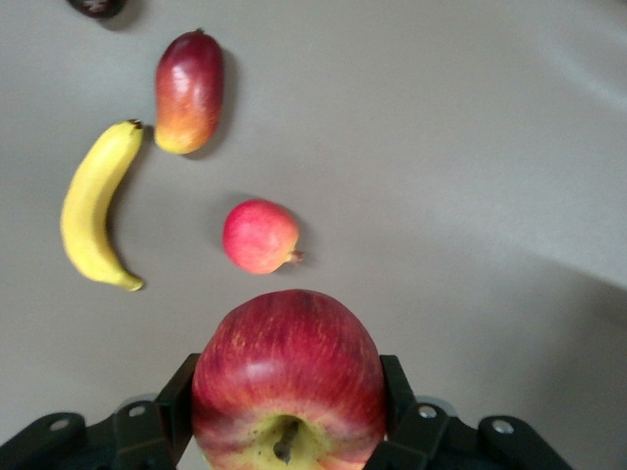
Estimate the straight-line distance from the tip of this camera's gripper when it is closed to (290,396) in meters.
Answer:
0.048

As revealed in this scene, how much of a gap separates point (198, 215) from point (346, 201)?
6.72 inches

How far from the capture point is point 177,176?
43.0cm

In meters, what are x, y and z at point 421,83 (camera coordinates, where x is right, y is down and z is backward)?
(0.113, -0.168, -0.407)

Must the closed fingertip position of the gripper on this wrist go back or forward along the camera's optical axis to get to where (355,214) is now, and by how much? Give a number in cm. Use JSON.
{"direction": "forward", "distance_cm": 26.8}

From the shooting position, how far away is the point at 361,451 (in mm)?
125

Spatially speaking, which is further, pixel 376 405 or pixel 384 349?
pixel 384 349

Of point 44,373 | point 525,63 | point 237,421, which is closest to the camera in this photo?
point 237,421

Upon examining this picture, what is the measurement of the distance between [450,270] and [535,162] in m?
0.152

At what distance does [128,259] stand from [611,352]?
1.934 feet

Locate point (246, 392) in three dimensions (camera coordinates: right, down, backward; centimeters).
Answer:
(-2.2, 4.8, -11.8)

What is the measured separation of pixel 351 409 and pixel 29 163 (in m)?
0.483

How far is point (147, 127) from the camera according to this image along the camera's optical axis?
0.422 metres

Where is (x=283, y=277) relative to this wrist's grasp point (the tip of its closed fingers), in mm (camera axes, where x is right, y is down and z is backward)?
(-28, -17, -282)

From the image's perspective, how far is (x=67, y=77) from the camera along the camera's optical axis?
415mm

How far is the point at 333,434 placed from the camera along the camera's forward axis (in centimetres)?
12.1

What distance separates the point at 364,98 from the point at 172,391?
0.365m

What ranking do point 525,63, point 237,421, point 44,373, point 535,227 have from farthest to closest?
point 44,373 → point 535,227 → point 525,63 → point 237,421

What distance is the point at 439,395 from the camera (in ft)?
1.531

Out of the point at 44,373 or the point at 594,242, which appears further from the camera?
the point at 44,373

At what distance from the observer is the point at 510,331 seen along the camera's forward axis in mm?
451

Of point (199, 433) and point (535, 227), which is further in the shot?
point (535, 227)

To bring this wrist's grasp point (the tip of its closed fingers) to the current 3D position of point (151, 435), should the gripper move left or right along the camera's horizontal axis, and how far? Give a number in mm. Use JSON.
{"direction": "left", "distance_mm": 33}

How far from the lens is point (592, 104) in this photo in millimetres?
406

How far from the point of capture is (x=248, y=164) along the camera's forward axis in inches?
16.76

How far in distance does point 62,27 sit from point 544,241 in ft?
1.914

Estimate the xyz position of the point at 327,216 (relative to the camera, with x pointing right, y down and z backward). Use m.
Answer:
(0.013, -0.025, -0.433)
